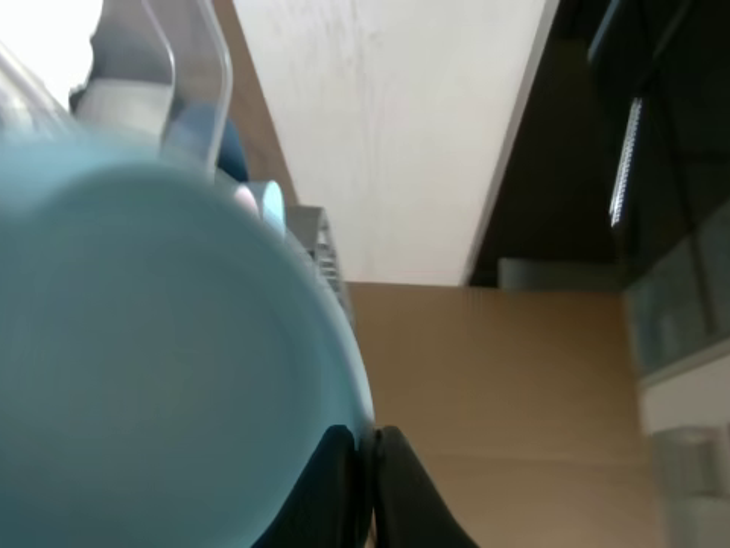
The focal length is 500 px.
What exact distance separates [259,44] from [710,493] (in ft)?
6.20

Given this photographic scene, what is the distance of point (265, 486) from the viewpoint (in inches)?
4.77

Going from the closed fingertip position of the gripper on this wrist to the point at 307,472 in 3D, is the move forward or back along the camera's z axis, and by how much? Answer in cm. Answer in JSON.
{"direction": "back", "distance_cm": 2.3}

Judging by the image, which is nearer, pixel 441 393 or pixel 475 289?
pixel 441 393

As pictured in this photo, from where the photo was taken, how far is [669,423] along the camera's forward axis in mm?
1845

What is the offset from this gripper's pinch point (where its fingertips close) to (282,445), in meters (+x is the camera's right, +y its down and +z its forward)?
(-0.019, 0.008, 0.024)

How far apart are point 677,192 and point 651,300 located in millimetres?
448

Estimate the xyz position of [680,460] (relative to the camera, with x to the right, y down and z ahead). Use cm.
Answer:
(113.6, 67.0, 176.1)

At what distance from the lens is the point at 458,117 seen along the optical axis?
2.331 ft

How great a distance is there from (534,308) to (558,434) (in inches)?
12.18

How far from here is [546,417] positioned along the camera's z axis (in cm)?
116.0

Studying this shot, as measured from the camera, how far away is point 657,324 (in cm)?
200.8

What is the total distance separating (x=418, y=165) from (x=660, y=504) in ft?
3.06

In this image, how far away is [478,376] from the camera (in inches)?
47.39

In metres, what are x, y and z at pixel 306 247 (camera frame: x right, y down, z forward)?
(-0.073, -0.034, 0.623)

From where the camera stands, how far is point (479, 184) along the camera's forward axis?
87.1 centimetres

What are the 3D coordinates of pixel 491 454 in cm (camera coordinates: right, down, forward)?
(29.3, 41.6, 113.7)

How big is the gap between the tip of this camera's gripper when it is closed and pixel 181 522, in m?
0.06

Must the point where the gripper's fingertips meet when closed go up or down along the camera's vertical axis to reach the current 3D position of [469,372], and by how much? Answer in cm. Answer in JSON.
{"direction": "down", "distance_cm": 20.6}

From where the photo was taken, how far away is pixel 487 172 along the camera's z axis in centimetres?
83.6

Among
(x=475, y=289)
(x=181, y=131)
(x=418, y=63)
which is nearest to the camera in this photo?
(x=181, y=131)

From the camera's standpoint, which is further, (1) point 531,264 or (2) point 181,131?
(1) point 531,264

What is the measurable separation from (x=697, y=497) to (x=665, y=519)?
0.78 meters

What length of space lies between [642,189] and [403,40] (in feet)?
6.28

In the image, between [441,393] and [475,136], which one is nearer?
[475,136]

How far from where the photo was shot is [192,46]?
28.5 cm

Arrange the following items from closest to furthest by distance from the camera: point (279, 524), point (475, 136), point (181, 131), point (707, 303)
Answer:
point (279, 524) → point (181, 131) → point (475, 136) → point (707, 303)
